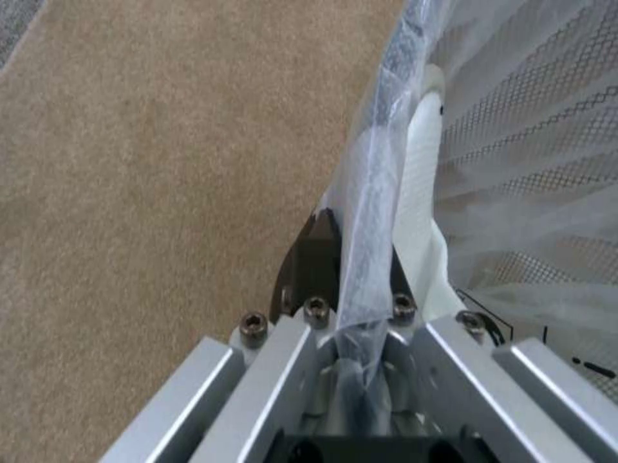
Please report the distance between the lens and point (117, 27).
45.2 cm

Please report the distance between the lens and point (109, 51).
43.8 cm

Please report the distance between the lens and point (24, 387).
30.4 cm

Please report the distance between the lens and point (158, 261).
36.7 cm

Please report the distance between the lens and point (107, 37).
44.4 cm

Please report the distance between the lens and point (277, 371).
7.5 cm

